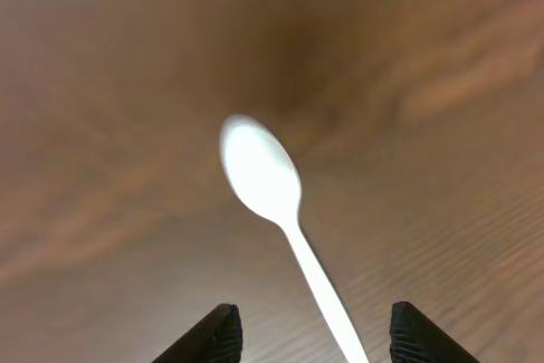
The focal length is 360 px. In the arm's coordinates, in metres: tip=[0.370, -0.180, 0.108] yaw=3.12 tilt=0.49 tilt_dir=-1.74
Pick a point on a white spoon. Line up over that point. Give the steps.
White spoon: pixel (259, 166)
Going straight down, the gripper lands at: (294, 271)
Offset right in the image: about -0.020 m
Offset up in the image: about 0.060 m
Image right, in the arm's axes = (cos(yaw), sin(yaw)) = (cos(3.12), sin(3.12)) = (-1.000, 0.022)
Image up, in the arm's axes = (-sin(yaw), cos(yaw)) = (-0.022, -1.000)
Move = offset right * image right + offset up * image up = -0.020 * (-1.000, 0.022) + 0.060 * (-0.022, -1.000) = (0.019, -0.060) m
Target = tip + move = (0.370, -0.180) + (0.019, -0.060) = (0.389, -0.240) m
Length of the move = sqrt(0.019^2 + (-0.060)^2) = 0.063 m
Lined up to begin with (within 0.02 m)? 0.063 >= 0.02, so no
